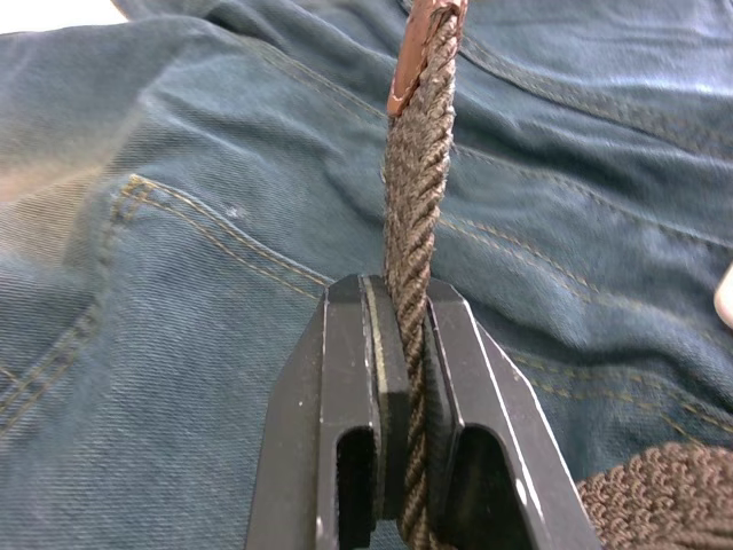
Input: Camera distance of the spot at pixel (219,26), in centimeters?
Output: Maybe 25.4 cm.
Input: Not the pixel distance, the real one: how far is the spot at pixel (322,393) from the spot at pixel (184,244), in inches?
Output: 4.8 in or so.
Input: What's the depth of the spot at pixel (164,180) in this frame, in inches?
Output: The spot at pixel (164,180) sits about 6.9 in away.
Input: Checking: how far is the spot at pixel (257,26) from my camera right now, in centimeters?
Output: Somewhere near 24.5 cm.
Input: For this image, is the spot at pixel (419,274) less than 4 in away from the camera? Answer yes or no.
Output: Yes.
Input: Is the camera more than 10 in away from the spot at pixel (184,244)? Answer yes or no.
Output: No.
